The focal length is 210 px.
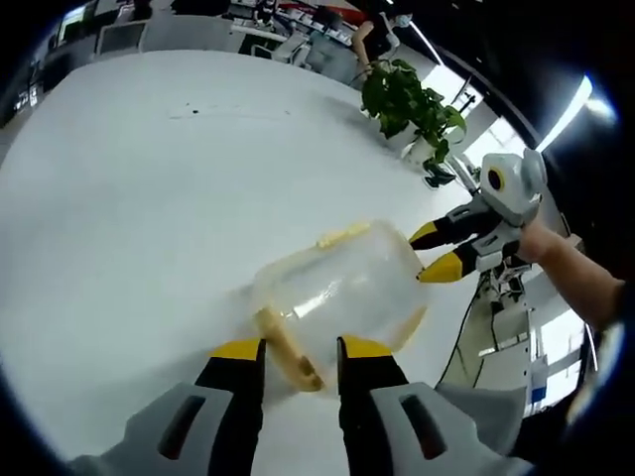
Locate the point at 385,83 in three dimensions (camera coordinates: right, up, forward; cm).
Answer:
(21.5, 45.1, 45.3)

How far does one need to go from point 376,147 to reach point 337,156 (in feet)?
0.761

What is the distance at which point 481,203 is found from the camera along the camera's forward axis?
19.9cm

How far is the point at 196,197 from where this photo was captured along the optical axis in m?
0.207

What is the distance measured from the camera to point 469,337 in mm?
1753

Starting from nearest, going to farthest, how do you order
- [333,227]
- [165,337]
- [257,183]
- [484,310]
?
[165,337]
[257,183]
[333,227]
[484,310]

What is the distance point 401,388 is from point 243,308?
15.1 cm

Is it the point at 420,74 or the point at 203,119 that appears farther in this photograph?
the point at 420,74

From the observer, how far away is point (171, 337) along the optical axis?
0.430ft

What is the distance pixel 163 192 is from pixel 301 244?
173 millimetres

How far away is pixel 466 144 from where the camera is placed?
374.8 cm

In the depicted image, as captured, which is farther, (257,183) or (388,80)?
(388,80)

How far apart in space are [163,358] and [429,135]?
759mm

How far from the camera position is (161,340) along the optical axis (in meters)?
0.125

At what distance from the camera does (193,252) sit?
179mm

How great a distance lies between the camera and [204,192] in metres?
0.215

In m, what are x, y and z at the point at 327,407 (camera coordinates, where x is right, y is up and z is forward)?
(0.017, -0.166, 0.160)

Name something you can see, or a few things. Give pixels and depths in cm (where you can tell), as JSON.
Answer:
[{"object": "clear plastic container", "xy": [342, 289]}, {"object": "white table", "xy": [150, 198], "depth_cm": 17.6}, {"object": "yellow latch", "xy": [288, 354], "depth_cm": 11.0}, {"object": "potted green plant", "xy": [409, 97], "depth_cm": 42.8}]
